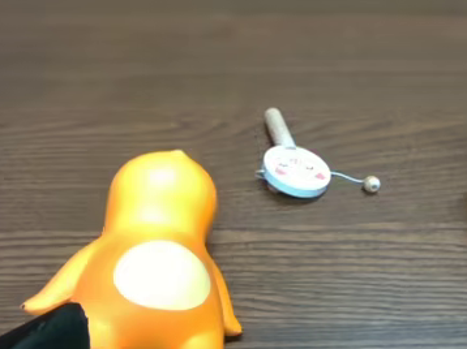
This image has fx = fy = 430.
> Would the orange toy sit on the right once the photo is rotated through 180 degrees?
Yes
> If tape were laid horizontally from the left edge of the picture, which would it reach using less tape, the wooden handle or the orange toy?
The orange toy
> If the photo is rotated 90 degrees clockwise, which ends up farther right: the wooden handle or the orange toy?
The wooden handle
